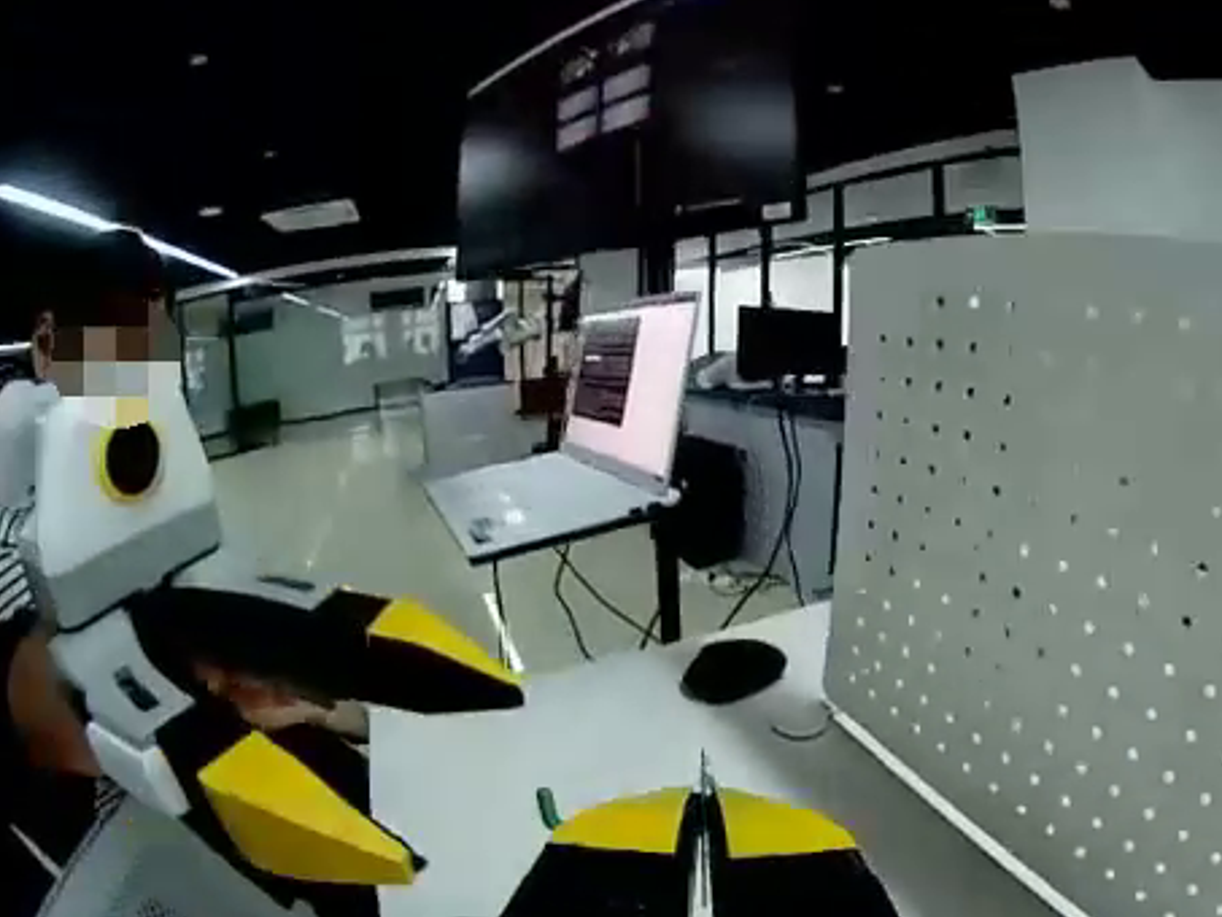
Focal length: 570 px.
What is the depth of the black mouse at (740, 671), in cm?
53.5
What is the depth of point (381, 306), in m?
4.686
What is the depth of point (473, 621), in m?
2.229
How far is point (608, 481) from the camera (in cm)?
76.1
